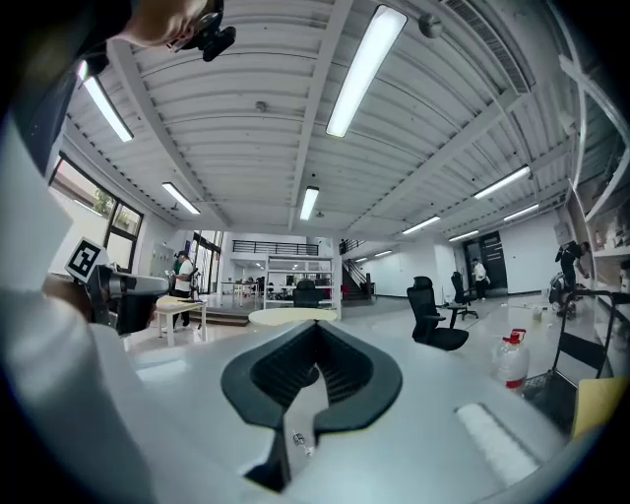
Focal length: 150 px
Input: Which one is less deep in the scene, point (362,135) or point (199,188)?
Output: Point (362,135).
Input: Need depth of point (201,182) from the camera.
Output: 2.23 meters.
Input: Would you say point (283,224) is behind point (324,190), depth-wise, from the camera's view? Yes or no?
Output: Yes.
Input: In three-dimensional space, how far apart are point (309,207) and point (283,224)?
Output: 1.98 meters.
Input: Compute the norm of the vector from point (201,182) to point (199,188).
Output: 0.12 meters.
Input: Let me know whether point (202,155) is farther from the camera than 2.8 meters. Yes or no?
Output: No.
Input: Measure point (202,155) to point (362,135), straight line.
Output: 2.27 meters.
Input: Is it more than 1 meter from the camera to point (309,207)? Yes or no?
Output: Yes.
